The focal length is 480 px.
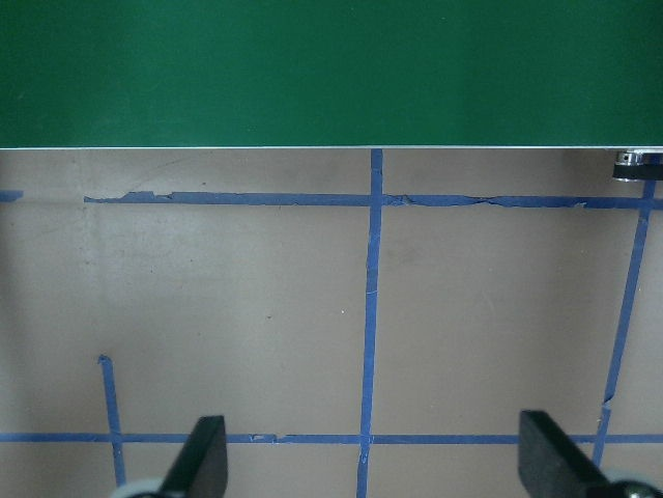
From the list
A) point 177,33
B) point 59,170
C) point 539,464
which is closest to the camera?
point 539,464

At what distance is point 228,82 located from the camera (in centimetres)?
32.1

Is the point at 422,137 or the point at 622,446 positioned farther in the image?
the point at 622,446

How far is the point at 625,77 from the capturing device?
1.061ft

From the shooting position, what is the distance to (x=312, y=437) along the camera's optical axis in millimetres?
474

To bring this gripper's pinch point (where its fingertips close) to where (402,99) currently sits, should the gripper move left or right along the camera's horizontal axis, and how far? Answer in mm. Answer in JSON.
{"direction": "right", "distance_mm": 33}

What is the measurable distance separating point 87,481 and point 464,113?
1.639 ft

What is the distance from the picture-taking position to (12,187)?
0.407m

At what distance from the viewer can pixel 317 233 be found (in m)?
0.421

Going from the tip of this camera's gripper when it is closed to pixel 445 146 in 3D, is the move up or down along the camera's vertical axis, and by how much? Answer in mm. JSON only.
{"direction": "up", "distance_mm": 129}

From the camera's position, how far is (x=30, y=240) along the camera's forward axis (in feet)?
1.374

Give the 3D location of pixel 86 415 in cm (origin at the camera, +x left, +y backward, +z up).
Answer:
(24.4, -46.4, -16.5)

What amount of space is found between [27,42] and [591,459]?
23.96 inches

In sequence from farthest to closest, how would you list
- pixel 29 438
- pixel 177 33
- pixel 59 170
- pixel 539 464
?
pixel 29 438
pixel 59 170
pixel 177 33
pixel 539 464

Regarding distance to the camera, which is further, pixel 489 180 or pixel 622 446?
pixel 622 446

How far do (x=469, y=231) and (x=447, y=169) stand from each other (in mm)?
59

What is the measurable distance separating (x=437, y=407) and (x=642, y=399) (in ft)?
0.666

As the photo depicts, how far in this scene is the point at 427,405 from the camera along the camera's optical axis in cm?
46.7

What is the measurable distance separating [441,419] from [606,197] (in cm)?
25.6

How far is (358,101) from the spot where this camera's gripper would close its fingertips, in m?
0.228

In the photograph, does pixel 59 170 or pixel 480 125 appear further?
pixel 59 170

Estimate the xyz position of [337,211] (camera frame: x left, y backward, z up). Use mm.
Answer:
(1, -416, 30)

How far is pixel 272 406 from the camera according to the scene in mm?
465

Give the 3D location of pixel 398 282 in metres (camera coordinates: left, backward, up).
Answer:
(-0.055, -0.434, -0.033)

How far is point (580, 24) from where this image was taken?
1.034 ft

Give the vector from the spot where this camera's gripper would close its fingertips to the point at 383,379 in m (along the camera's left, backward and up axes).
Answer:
(-0.033, -0.299, -0.068)

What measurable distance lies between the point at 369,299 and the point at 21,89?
1.021ft
